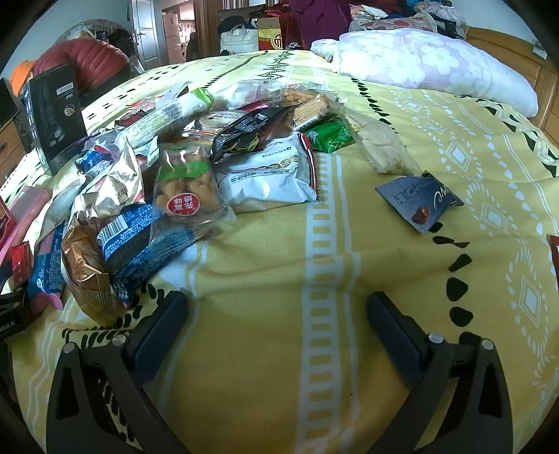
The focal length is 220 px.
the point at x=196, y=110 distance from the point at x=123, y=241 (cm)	13.1
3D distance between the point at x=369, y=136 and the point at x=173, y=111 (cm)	17.1
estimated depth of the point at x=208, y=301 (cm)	9.4
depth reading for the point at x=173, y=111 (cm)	14.3
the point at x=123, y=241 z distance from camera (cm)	9.3
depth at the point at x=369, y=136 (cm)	16.4
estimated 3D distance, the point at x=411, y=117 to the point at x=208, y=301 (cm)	35.3
